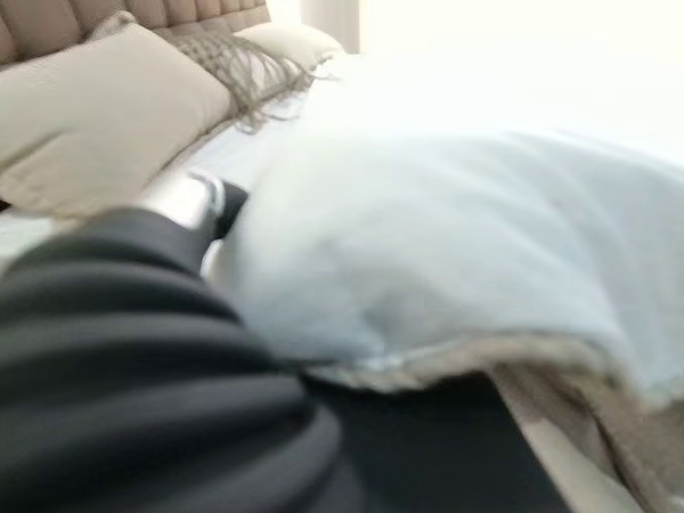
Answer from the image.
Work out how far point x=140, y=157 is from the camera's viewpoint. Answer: 63.7 cm
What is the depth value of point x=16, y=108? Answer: 53.7 cm
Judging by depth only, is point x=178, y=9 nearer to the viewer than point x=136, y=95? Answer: no
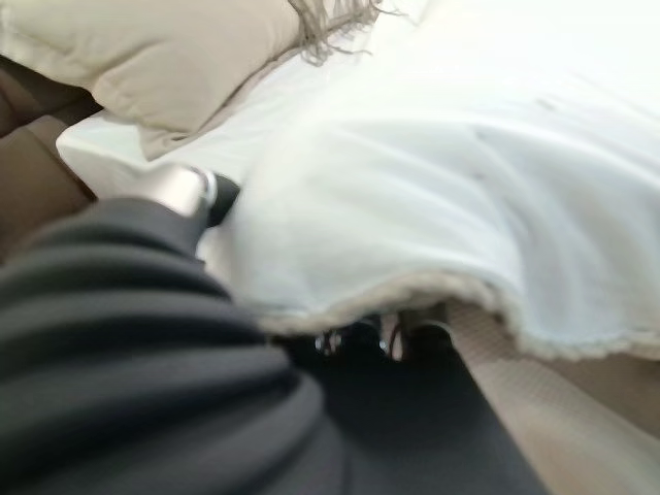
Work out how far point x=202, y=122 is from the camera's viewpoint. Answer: 60.2 cm
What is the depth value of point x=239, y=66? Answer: 68.9 cm
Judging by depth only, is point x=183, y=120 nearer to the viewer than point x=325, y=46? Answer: yes
